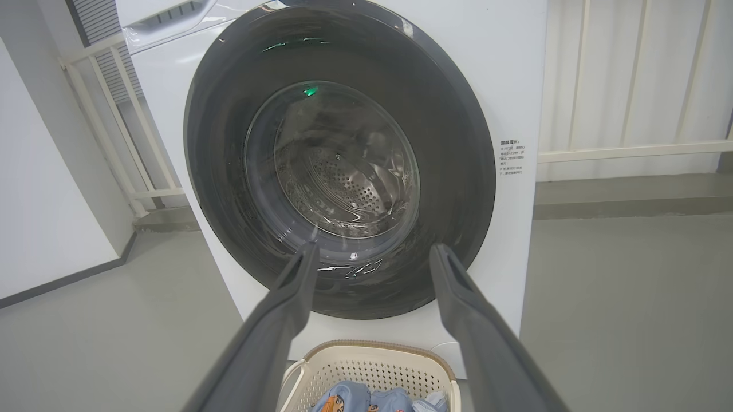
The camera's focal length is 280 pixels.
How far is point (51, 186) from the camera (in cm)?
127.8
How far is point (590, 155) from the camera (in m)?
1.180
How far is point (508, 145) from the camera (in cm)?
37.0
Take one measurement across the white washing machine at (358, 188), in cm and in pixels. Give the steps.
True size ≈ 59.7 cm
Edges: (184, 188), (534, 188)
Size in the image = 534 - 184 = 350 px
